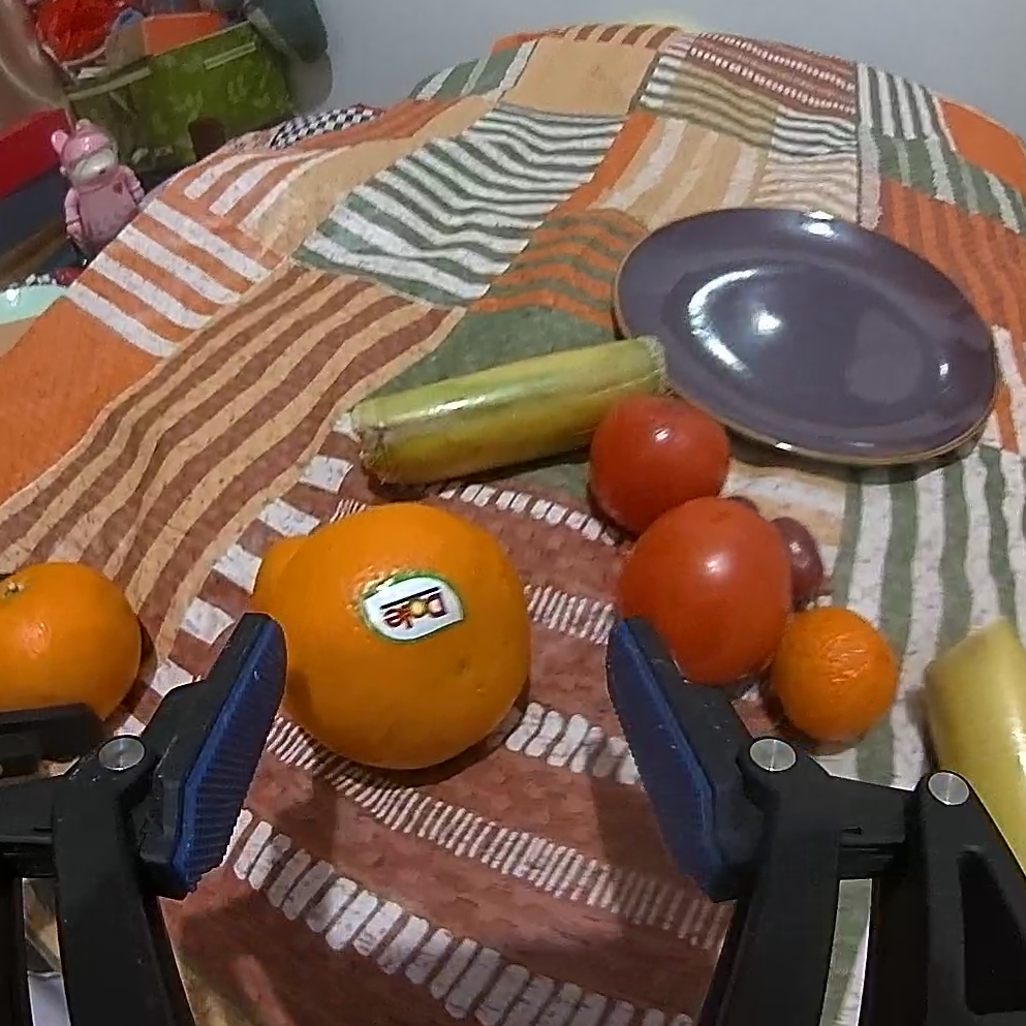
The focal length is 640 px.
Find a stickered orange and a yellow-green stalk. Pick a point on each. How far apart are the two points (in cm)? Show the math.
Stickered orange: at (404, 636), depth ≈ 13.0 cm
Yellow-green stalk: at (513, 420), depth ≈ 21.4 cm
Gap in the image plane ≈ 6.1 cm
Depth gap = 21.4 − 13.0 = 8.4 cm
Straight-line distance = √(gap in the image plane² + depth gap²) = √(6.1² + 8.4²) = 10.4 cm
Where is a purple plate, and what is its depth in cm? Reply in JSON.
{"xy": [802, 327], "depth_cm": 26.8}
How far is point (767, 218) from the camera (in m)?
0.306
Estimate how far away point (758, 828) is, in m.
0.063
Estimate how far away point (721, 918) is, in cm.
10.6
